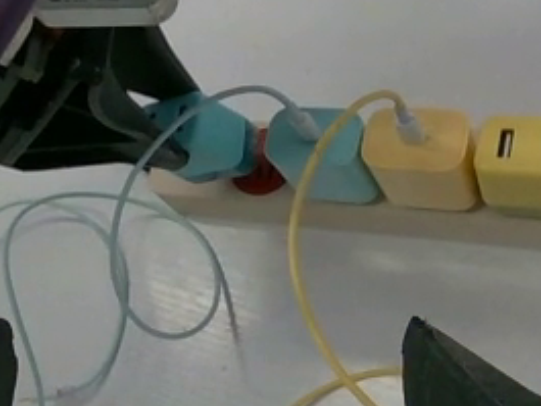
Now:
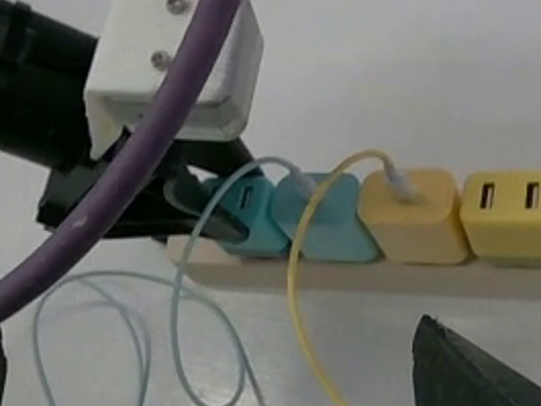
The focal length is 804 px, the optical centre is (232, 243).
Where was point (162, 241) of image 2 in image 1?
[145, 171]
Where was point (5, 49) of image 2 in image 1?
moved
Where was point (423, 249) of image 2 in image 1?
[429, 195]
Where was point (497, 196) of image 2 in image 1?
[515, 144]
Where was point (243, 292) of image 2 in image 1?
[230, 226]
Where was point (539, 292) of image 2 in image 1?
out of view
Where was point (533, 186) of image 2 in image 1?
out of view
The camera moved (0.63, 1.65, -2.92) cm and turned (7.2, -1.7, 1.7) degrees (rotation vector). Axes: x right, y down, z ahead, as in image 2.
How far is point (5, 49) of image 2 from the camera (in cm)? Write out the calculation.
In image 1: it moved, so can't triangulate
Depth ≈ 29.4 cm
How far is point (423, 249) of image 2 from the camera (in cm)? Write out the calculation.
In image 1: (429, 195)
Lens distortion: small
With the camera's turn undone = (429, 195) rotated by (-7.2, 1.7, -1.7) degrees = (454, 290)
Shift in y = 290 − 249 = 41 px
Pixels from centre = 290 − 243 = 47 px
Depth = (focal length × move down − pixels from centre × move ahead) ÷ shift = (804 × 1.65 − 47 × (-2.92)) ÷ 41 = (1326.6 − (-137.24)) ÷ 41 = 1463.84 ÷ 41 = 35.7 cm
